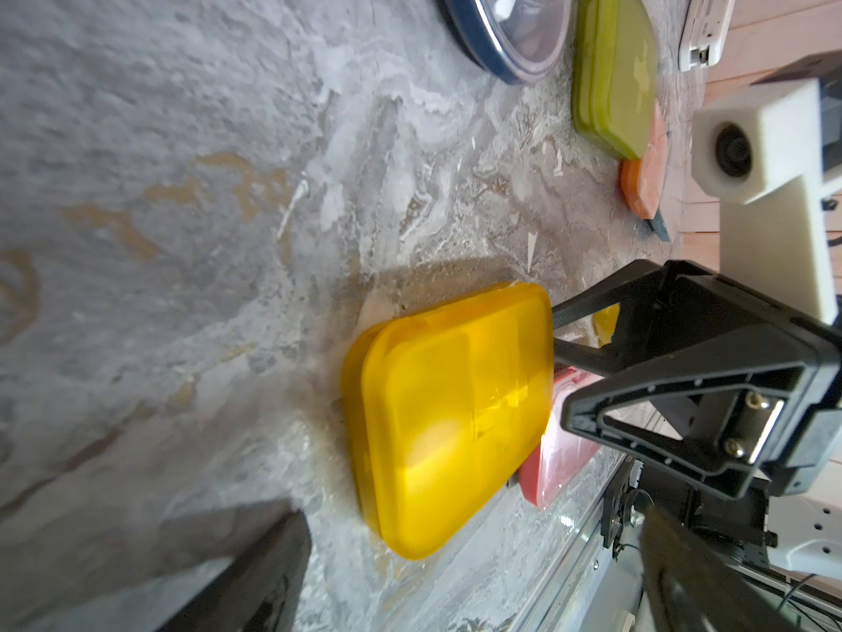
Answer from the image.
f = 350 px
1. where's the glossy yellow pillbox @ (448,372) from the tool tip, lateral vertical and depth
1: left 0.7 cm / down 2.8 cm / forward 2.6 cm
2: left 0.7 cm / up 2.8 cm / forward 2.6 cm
2
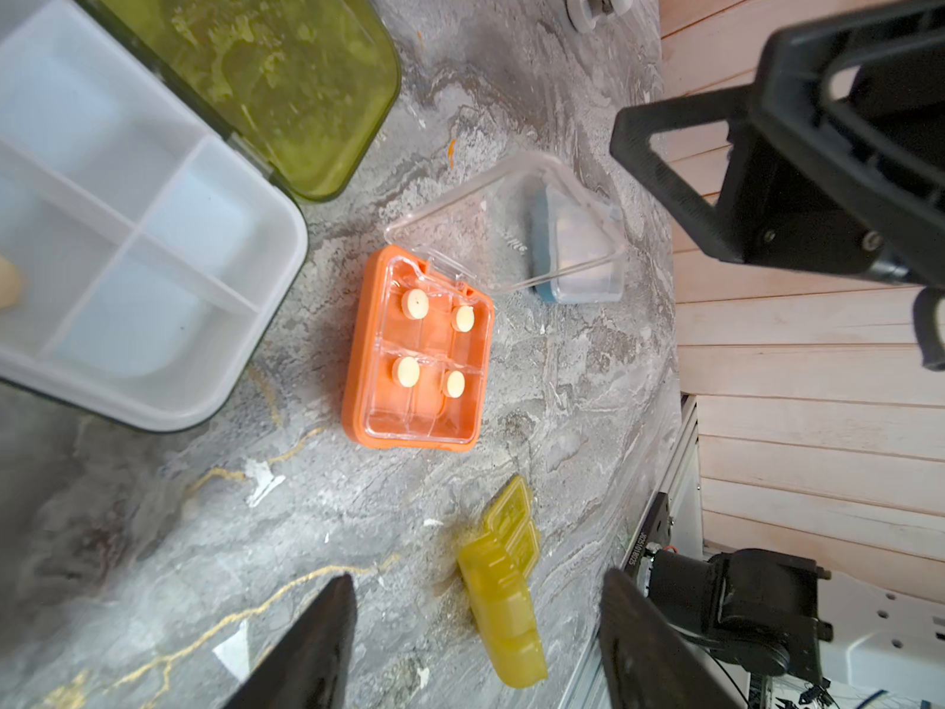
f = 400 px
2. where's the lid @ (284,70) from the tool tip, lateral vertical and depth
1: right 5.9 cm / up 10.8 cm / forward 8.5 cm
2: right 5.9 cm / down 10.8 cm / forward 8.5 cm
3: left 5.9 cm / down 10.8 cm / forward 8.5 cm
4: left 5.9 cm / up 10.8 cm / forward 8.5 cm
4
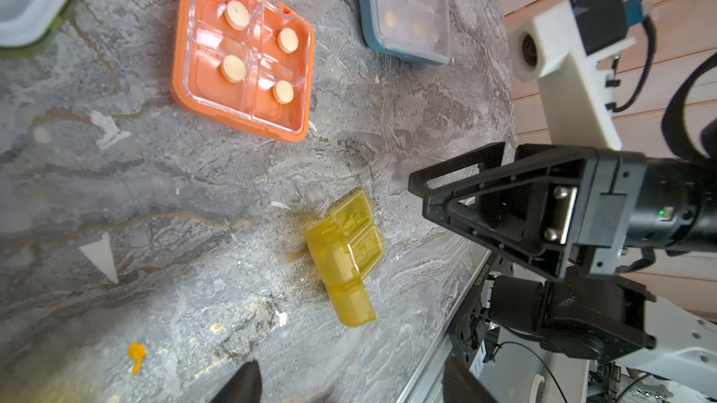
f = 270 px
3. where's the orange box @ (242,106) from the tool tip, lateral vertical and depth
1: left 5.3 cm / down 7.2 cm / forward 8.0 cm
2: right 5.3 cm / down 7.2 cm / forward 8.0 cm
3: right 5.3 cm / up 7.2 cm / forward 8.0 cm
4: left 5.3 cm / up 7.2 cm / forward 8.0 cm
4
